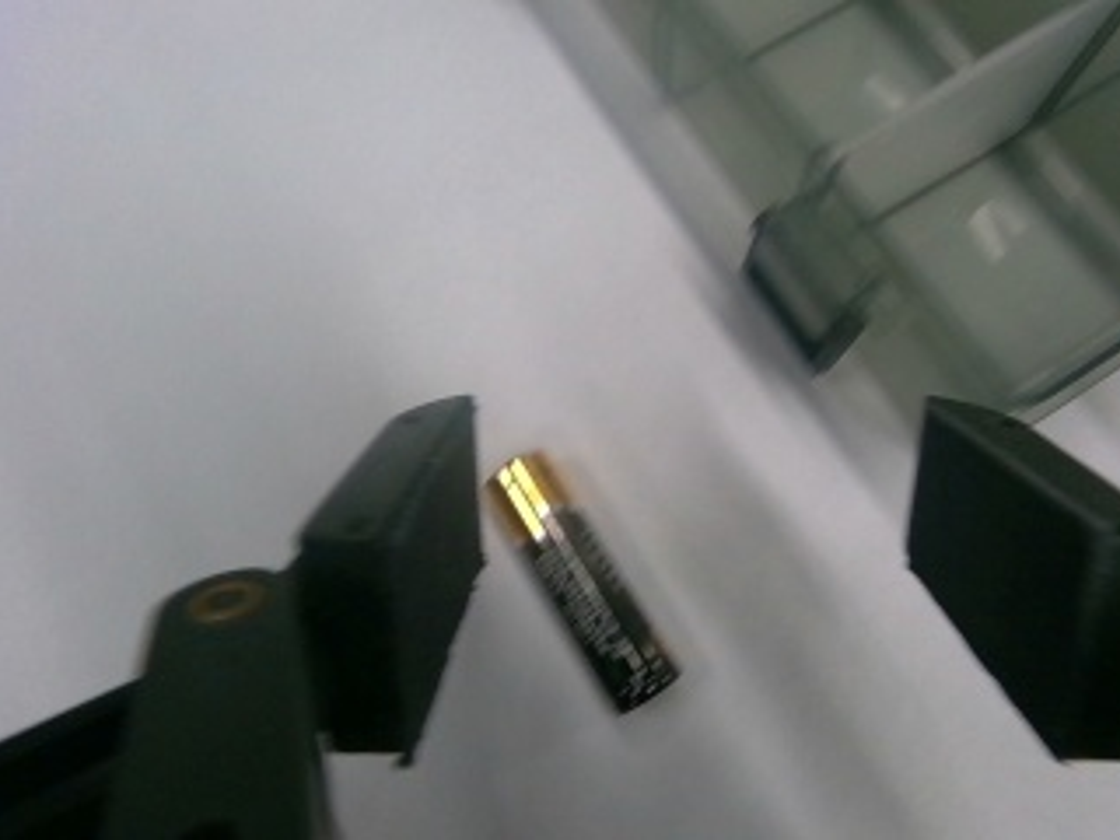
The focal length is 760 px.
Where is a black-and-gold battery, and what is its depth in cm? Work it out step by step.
Pixel: (547, 526)
Edges: (509, 466), (652, 695)
Span in pixels = √((652 - 509)² + (695 - 466)²) = 270 px
True span ≈ 5.2 cm
Distance = focal length · true span / span in pixels = 760 · 5.2 / 270 = 14.6 cm
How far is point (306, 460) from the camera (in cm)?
15.6
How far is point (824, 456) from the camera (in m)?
0.151
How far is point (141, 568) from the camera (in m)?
0.153
